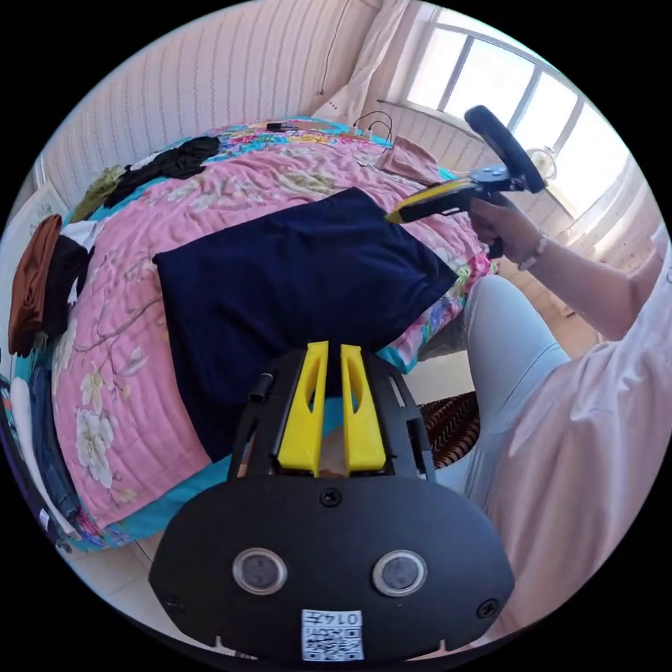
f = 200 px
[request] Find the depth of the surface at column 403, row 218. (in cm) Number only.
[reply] 20.0
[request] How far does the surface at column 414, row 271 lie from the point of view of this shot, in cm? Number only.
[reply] 30.8
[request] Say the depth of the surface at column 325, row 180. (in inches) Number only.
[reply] 16.1
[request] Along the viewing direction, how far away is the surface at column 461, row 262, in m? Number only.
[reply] 0.376
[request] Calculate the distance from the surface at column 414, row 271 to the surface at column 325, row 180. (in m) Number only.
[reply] 0.356
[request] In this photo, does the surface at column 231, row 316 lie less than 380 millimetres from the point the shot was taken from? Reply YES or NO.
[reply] YES
